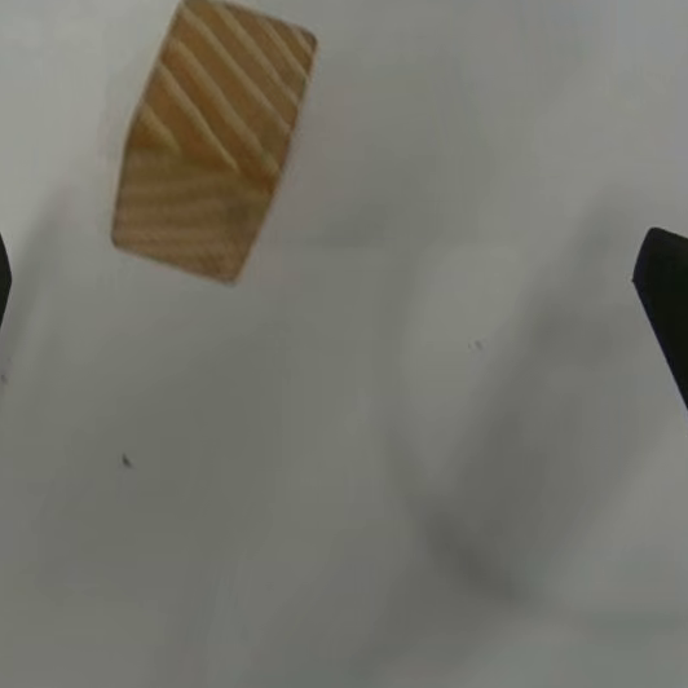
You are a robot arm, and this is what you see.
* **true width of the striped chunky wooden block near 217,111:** 2.5 centimeters
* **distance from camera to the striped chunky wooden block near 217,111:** 13.6 centimeters
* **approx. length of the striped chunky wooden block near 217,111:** 4.7 centimeters
